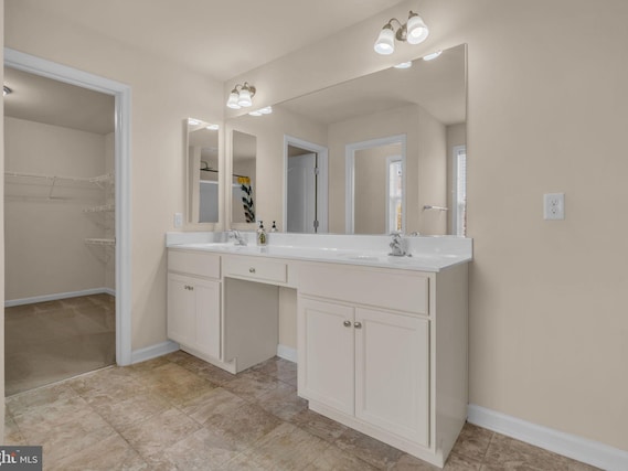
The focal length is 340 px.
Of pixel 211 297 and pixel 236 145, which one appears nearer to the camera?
pixel 211 297

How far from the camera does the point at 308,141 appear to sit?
7.94 feet

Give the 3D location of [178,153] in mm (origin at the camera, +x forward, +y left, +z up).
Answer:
(2763, 1090, 656)

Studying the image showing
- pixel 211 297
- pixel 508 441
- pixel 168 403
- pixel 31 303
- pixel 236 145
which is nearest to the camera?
pixel 508 441

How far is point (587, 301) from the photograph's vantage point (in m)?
1.46

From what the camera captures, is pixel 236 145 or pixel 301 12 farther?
pixel 236 145

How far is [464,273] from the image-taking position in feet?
5.54

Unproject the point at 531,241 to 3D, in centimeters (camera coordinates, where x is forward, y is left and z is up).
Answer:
(158, -101, -3)

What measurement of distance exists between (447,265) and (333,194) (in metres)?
1.04

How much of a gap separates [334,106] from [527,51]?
1105 mm

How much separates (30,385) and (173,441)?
125 cm

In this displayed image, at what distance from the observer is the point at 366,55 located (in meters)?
2.12

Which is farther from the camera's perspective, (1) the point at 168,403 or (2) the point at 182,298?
(2) the point at 182,298

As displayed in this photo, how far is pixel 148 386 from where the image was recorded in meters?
2.16

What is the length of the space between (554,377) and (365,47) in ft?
6.75

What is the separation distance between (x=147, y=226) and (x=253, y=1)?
167 centimetres

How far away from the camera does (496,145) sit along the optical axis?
5.48ft

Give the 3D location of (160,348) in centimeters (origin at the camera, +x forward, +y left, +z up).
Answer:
(266, 119, -87)

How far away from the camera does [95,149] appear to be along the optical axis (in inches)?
193

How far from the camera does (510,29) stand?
1620 mm

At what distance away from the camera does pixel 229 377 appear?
2282 mm

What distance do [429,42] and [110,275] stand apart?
497 centimetres

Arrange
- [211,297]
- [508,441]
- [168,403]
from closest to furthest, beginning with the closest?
1. [508,441]
2. [168,403]
3. [211,297]
